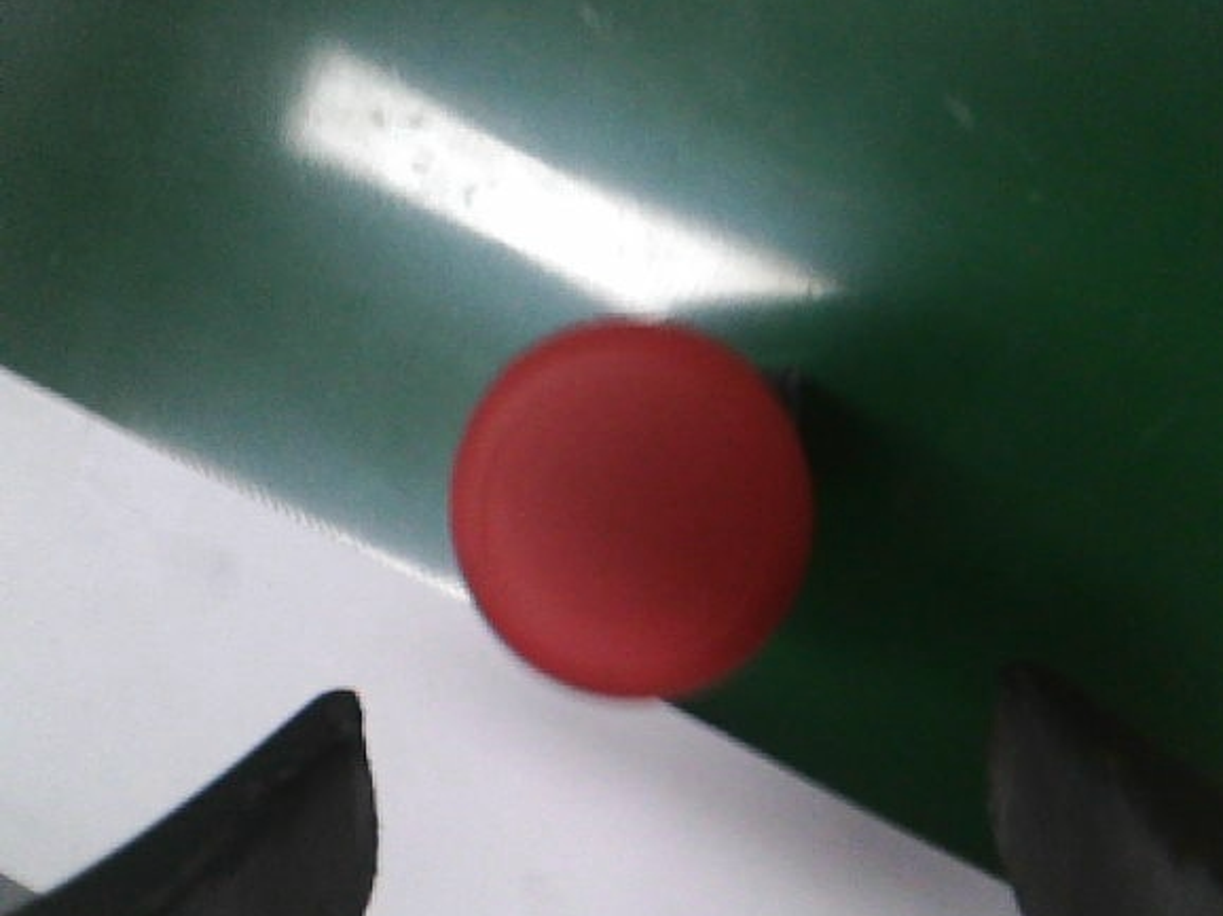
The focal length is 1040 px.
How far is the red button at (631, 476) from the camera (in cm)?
9.8
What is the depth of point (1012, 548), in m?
0.18
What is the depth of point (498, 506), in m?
0.10
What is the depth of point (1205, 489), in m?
0.17
